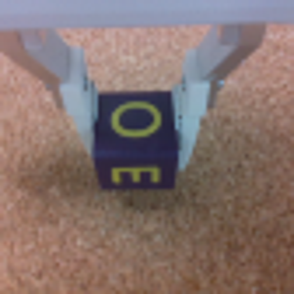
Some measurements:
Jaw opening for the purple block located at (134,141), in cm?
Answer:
About 3.6 cm, judging by the image.
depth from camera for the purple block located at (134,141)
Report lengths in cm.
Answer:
About 16.3 cm.
